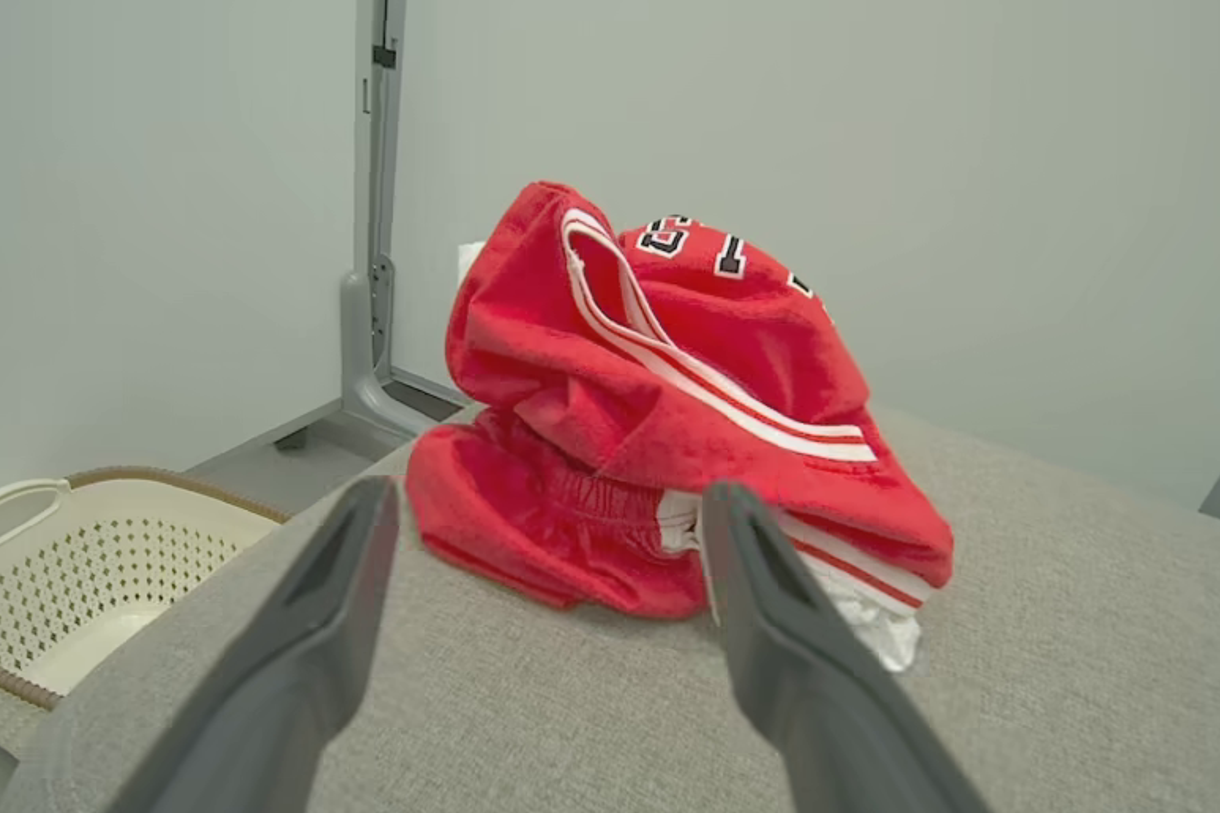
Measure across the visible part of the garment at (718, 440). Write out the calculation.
Real size ≈ 20.0 cm
Endpoints: (448, 365), (927, 498)
Size in pixels = √((927 - 448)² + (498 - 365)²) = 497 px
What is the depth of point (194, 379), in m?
0.79
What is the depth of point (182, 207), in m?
0.71
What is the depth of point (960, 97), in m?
0.68
